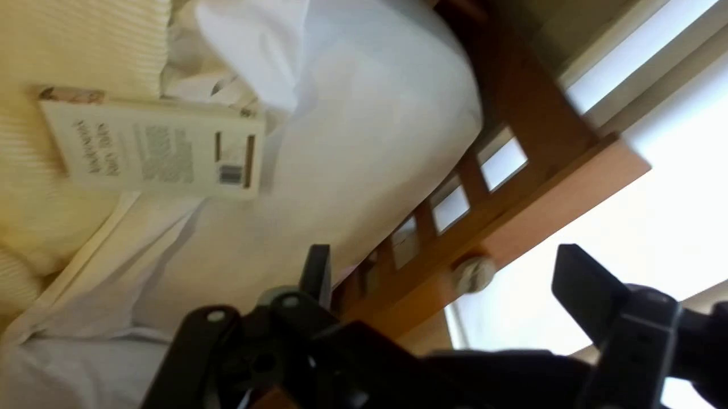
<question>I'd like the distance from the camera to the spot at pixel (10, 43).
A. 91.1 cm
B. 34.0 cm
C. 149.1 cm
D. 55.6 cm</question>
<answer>B</answer>
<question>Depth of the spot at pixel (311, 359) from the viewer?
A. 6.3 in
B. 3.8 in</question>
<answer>B</answer>
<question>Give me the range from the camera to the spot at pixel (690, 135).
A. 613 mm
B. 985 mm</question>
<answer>A</answer>
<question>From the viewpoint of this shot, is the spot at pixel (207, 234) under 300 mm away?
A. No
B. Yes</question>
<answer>A</answer>
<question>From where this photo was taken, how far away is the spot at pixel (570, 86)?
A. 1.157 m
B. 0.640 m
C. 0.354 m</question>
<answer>B</answer>
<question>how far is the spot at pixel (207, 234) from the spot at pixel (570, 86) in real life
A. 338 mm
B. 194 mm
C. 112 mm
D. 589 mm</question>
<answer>D</answer>
